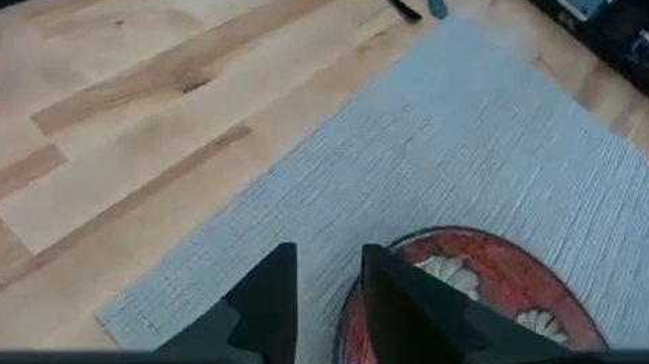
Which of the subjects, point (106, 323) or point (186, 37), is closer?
point (106, 323)

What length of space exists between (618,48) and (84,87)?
0.60 metres

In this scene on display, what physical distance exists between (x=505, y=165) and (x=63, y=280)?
37.8 cm

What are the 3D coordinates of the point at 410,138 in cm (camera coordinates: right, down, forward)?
(7.6, -3.9, 40.8)

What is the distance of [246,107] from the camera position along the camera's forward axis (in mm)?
363

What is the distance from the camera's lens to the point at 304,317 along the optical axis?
0.970 feet

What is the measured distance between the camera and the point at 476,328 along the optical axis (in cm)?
6.6

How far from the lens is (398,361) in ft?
0.27

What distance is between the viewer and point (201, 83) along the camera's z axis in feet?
1.18

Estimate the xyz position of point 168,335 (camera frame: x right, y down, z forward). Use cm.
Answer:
(-9.5, 9.3, 26.2)

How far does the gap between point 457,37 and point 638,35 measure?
240 mm

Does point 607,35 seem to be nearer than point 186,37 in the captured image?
No

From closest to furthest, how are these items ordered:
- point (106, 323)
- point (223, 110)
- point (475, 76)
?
point (106, 323) < point (223, 110) < point (475, 76)

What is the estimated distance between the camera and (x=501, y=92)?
483mm

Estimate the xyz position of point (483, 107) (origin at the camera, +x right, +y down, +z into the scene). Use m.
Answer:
(0.159, -0.075, 0.461)

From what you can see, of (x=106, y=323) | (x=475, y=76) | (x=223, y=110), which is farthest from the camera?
(x=475, y=76)

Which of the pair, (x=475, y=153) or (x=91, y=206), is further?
(x=475, y=153)

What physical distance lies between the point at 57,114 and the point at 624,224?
0.51m

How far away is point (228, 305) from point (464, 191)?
13.97 inches

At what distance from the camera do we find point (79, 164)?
294 mm

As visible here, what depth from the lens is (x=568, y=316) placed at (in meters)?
0.35

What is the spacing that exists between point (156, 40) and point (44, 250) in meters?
0.20

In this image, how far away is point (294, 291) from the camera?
0.09 m
